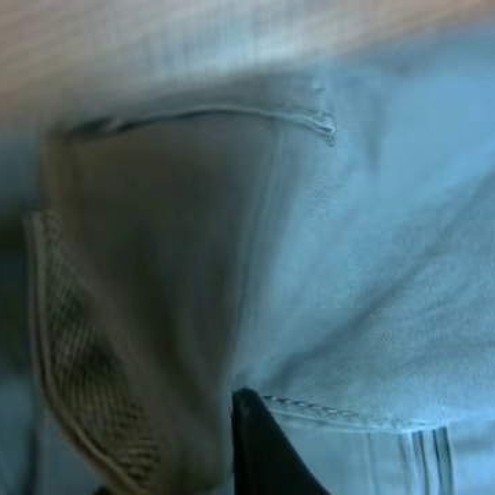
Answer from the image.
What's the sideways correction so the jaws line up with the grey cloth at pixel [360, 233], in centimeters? Approximately 4.4 cm to the right.
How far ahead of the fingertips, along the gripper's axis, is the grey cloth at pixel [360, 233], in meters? 0.053 m along the approach axis.
